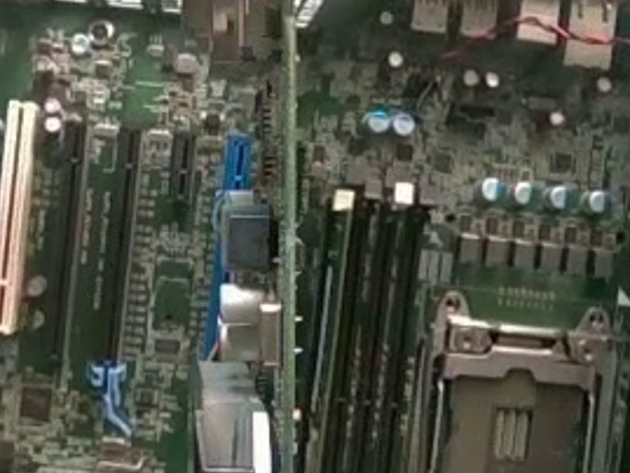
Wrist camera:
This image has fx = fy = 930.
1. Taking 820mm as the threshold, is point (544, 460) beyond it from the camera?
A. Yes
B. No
B. No
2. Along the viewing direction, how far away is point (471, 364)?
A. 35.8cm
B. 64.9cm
A. 35.8cm
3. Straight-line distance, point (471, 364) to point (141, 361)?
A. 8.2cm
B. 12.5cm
B. 12.5cm
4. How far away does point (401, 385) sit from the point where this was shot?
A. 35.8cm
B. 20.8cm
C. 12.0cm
A. 35.8cm
